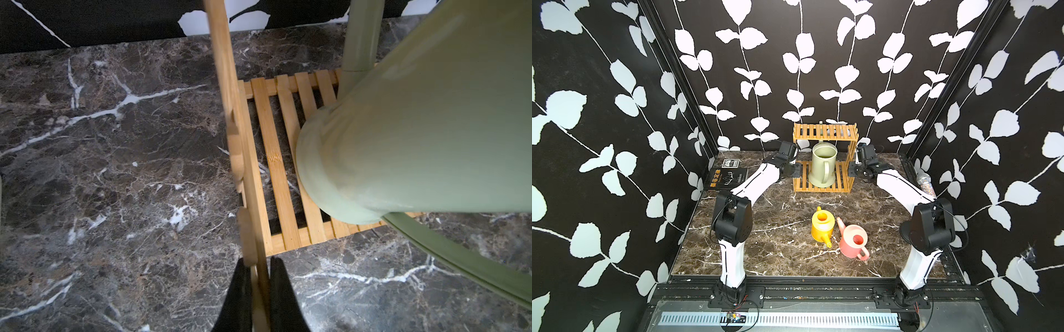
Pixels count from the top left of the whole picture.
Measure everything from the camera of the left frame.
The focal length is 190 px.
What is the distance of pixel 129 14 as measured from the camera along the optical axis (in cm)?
24.7

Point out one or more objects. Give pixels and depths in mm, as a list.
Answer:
- orange-brown bamboo shelf rack [276,161]: 235 mm

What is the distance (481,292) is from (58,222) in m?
0.54

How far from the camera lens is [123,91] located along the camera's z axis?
25.4 centimetres

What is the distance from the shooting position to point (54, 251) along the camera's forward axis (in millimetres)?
209

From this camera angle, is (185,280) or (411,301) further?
(411,301)

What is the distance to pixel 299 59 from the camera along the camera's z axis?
294mm

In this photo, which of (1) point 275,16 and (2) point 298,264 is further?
(1) point 275,16

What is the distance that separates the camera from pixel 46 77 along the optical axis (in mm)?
248

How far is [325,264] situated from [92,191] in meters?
0.30

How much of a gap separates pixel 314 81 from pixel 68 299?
0.38 meters

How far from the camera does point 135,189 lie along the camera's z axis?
0.23 m

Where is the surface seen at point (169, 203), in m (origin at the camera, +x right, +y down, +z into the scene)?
(-0.114, 0.050, 0.232)

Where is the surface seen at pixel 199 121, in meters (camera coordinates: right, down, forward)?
(-0.085, -0.052, 0.258)

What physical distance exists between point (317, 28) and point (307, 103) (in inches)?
5.77

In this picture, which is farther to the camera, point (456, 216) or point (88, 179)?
point (456, 216)

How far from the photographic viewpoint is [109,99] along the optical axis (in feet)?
0.82

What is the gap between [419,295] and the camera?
240mm
